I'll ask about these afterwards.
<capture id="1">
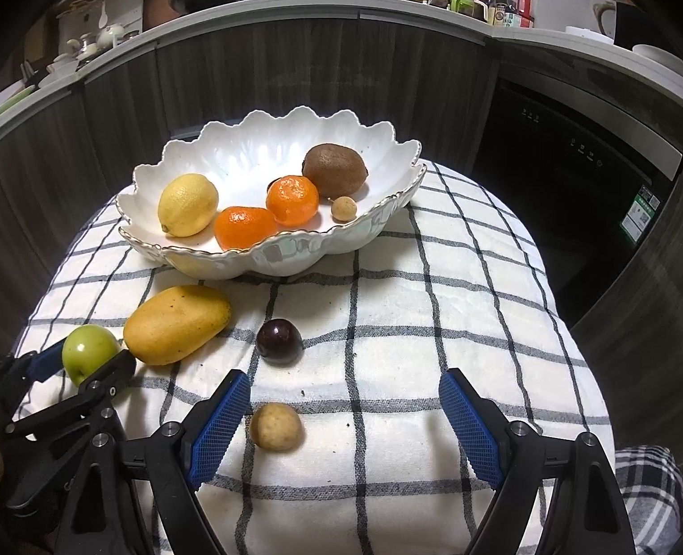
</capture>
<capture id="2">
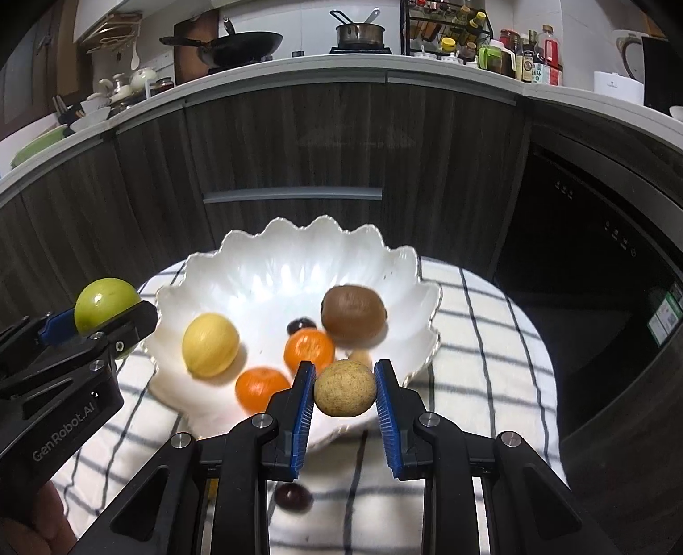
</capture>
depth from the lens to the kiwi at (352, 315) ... 9.8 in
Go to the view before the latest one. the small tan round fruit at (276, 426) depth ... 4.6 in
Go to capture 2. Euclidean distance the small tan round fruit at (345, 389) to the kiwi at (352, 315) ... 5.8 in
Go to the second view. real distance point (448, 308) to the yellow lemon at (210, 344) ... 10.5 in
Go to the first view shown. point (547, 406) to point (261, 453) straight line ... 7.5 in
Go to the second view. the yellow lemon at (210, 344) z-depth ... 8.7 in
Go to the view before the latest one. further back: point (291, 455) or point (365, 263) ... point (365, 263)
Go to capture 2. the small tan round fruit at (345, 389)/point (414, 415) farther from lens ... the small tan round fruit at (345, 389)
